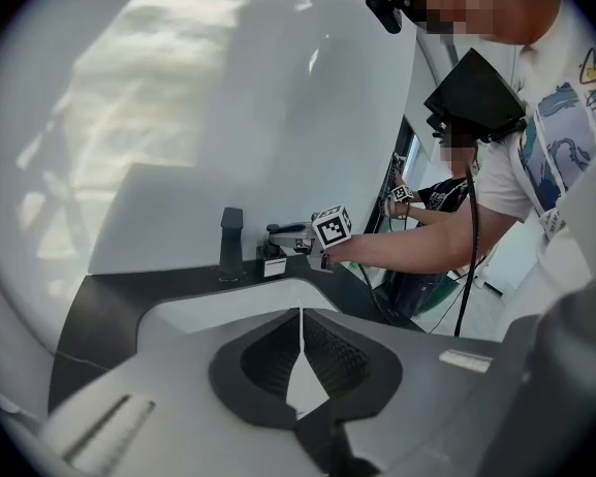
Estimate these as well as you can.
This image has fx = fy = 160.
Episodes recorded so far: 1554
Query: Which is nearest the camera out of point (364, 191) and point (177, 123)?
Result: point (177, 123)
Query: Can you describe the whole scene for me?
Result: A wide-angle view looks past a grey gripper with dark, textured jaws toward a pale basin set in a black counter, with a curved light wall behind it. On the right, a person in a white printed T-shirt reaches in, with a cube covered in black-and-white markers near their wrist. Another person in a dark top is visible further back, with a similar marker cube near their hand.
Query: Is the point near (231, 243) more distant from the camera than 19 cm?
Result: yes
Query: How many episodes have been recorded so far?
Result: 1554 episodes
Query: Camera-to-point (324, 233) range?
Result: ~33.4 cm
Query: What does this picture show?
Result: It shows a gripper's view of a black counter with a pale basin, while a person in a white T-shirt reaches in from the right with a marker cube near their wrist.
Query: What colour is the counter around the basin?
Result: The counter is black.
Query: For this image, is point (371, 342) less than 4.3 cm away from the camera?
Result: no
